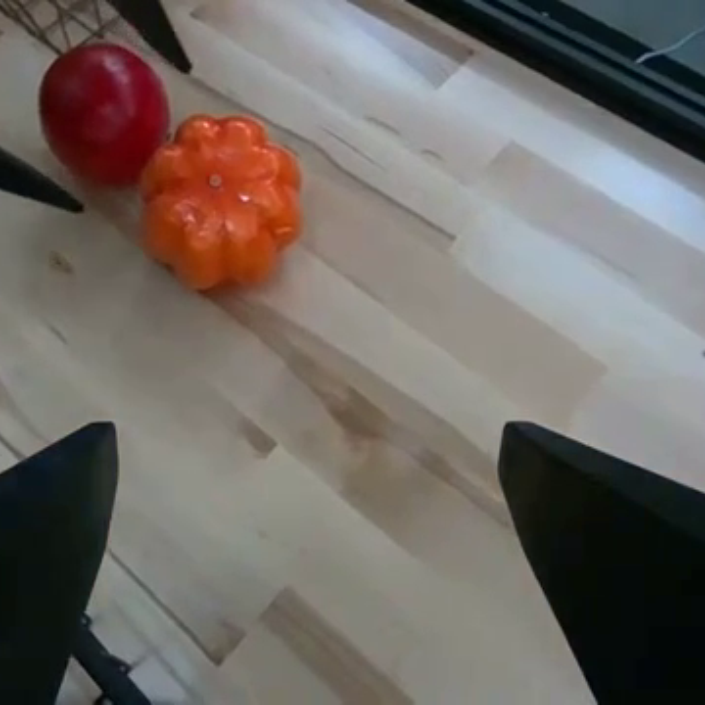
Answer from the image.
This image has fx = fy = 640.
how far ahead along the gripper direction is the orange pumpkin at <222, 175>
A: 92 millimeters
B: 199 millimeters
B
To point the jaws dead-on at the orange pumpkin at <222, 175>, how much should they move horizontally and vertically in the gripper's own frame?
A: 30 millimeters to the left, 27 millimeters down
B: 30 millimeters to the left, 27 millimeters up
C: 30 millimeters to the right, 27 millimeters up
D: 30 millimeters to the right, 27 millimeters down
B
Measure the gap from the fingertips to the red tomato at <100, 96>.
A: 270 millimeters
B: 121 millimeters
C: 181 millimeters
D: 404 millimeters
A
